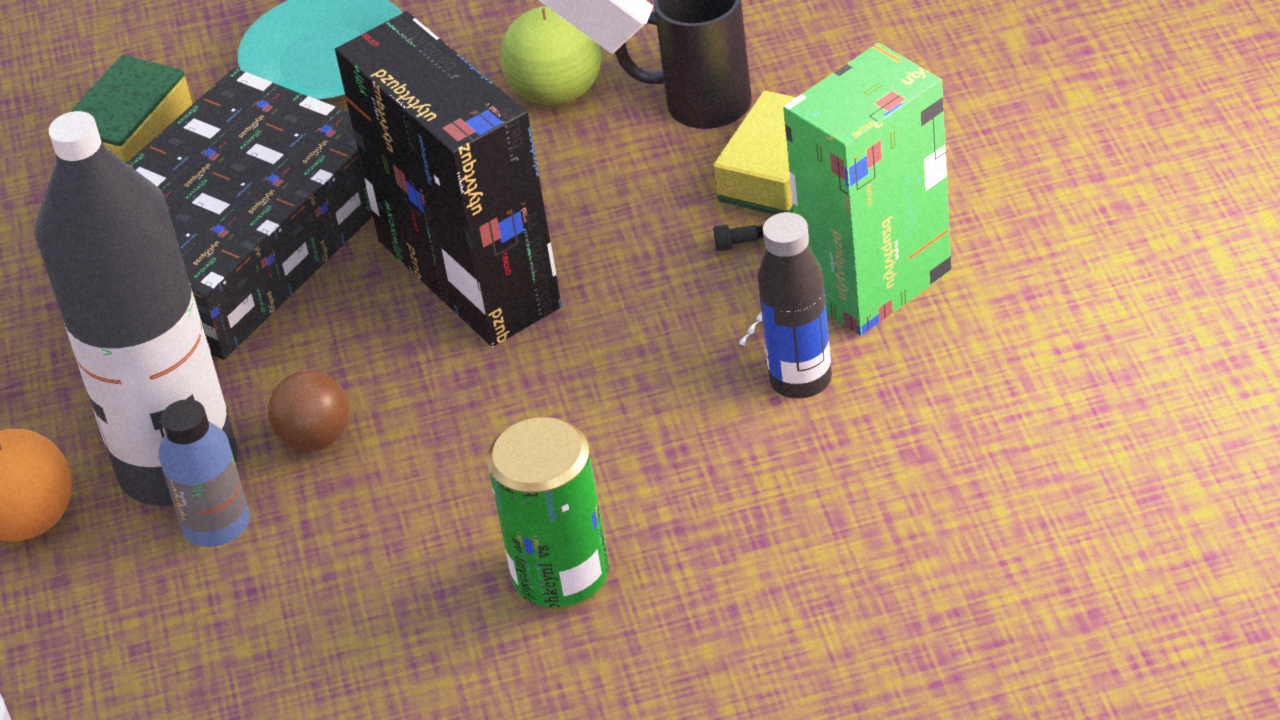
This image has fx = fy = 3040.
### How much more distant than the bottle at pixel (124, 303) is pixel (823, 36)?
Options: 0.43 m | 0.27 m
0.43 m

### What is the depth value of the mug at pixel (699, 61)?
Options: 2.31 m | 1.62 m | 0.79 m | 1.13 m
2.31 m

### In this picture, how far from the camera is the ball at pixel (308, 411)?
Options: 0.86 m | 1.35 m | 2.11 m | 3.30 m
2.11 m

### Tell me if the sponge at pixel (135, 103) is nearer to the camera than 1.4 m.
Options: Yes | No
No

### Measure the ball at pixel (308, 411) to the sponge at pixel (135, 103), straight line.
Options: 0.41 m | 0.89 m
0.41 m

